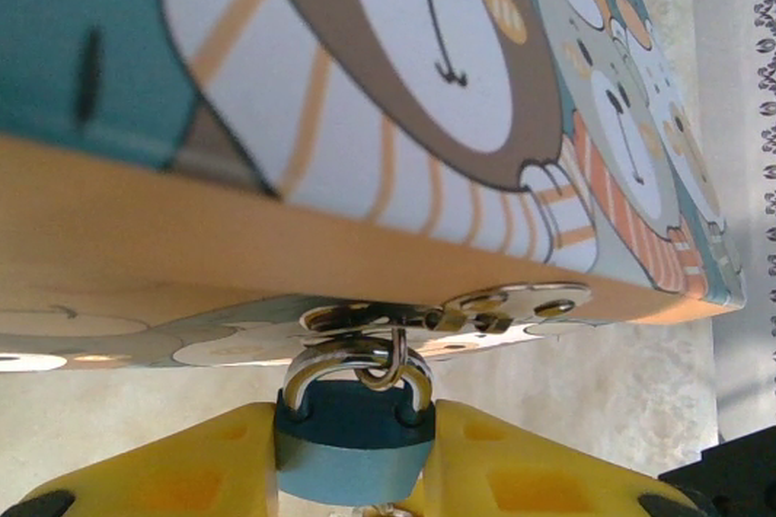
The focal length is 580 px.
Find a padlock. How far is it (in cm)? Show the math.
Position in the image: (353, 444)
Edge pixels: (274, 420), (434, 420)
Size in pixels = 434 - 274 = 160 px
True size ≈ 2.4 cm
Distance from the camera = focal length × true size / size in pixels = 580 × 2.4 / 160 = 8.7 cm
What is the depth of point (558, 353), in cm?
29.0
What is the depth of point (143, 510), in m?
0.063
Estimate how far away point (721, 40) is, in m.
0.557
